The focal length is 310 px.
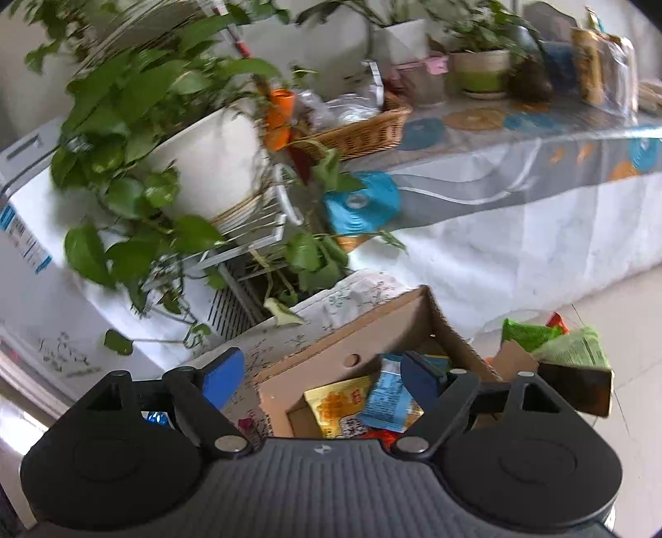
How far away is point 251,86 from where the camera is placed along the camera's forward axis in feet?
1.210

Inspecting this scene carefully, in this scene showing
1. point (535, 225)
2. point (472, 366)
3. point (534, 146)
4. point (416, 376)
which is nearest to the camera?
point (416, 376)

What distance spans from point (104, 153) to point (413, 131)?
1.476 ft

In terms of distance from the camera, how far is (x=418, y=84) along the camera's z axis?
494 mm

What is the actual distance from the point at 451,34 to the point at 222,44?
18.33 inches

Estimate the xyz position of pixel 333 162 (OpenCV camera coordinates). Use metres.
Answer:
(0.013, -0.148, 0.362)

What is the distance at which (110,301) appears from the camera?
1.272 ft

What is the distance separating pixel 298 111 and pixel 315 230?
0.608 ft

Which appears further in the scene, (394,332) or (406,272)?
(406,272)

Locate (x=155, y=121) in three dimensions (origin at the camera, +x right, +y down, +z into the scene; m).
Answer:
(-0.175, -0.168, 0.255)

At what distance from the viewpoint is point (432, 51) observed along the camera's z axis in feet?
1.515

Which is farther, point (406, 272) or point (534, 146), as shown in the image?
point (406, 272)

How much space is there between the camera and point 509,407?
0.208 ft

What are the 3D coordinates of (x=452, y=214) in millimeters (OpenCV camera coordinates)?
(189, -100, 416)

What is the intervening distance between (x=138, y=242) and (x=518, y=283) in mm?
615

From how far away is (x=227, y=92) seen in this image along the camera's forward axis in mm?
321

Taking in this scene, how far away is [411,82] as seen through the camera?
0.498 meters

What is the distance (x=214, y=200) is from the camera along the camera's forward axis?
350mm

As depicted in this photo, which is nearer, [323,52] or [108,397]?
[108,397]

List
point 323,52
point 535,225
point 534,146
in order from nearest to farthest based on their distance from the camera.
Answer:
point 534,146, point 535,225, point 323,52

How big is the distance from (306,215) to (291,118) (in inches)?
6.27

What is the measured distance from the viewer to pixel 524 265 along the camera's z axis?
473 mm

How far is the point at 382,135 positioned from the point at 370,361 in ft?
1.044
